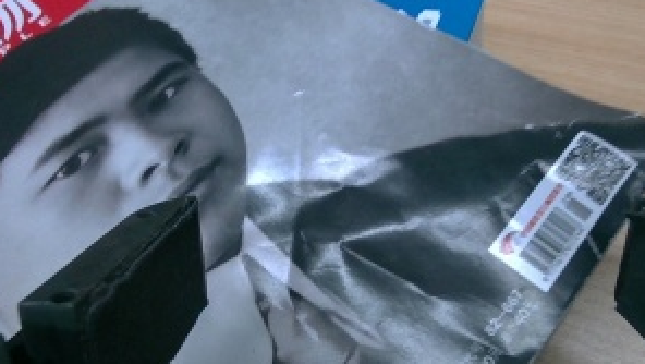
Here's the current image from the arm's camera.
1. Say which is nearer to the lens: the surface at (288, 59) or the surface at (131, 284). Answer in JSON.
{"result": "surface at (131, 284)"}
2. What's the z-distance of the surface at (195, 186) from the camera (cm)? Answer in JSON.
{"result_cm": 13.7}
3. Estimate how far from the lens the surface at (59, 179) is. Answer in cm. Answer in JSON.
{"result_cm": 15.1}
4. Tell me the distance between the camera and the surface at (351, 334). Answer in cm. Answer in JSON.
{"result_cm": 10.3}
